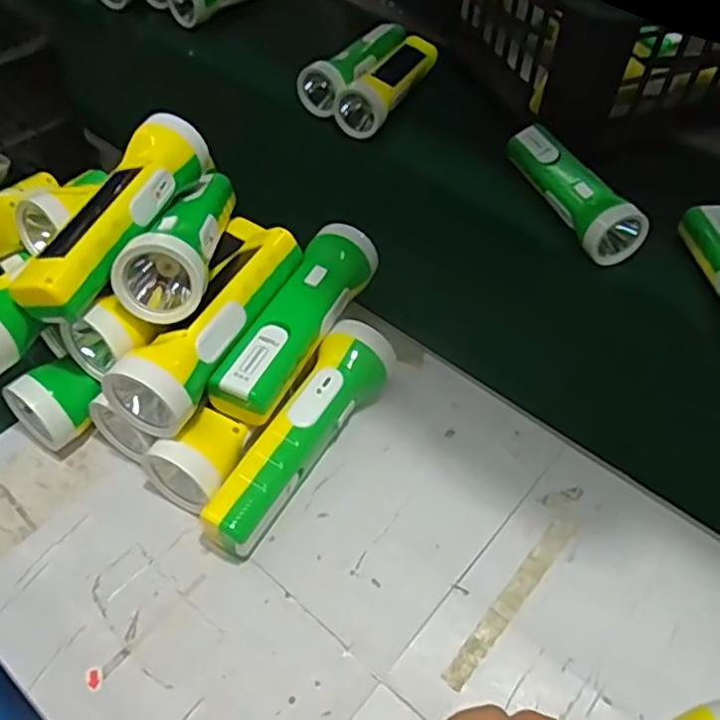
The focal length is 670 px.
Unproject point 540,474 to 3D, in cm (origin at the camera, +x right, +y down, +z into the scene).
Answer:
(12.0, 7.6, 44.6)

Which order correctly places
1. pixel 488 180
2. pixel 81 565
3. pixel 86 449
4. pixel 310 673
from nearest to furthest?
pixel 310 673 → pixel 81 565 → pixel 86 449 → pixel 488 180

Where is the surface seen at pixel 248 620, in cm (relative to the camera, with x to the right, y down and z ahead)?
(-6.4, 14.9, 38.5)

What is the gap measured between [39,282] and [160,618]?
0.672 feet

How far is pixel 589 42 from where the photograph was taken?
2.005ft

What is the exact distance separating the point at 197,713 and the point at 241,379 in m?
0.184

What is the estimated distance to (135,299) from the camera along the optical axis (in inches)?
15.17

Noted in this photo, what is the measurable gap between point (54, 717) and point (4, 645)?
0.170 feet

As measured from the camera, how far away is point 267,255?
0.452 m

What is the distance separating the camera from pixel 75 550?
1.354 feet

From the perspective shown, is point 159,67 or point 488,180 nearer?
point 488,180

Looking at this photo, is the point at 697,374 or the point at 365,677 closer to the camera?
the point at 365,677

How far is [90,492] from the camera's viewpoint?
0.437 meters

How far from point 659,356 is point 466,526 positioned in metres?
0.256

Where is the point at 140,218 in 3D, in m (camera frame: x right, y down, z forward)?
(-0.140, -0.090, 0.428)

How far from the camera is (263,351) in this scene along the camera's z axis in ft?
1.380

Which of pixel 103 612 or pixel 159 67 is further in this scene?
pixel 159 67

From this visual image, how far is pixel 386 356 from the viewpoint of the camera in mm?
471

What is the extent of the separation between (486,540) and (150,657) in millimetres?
208

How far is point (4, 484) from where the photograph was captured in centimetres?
43.7

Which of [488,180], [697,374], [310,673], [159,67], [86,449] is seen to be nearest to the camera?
[310,673]

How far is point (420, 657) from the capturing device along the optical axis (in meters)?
0.375

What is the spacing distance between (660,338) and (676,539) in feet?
0.692
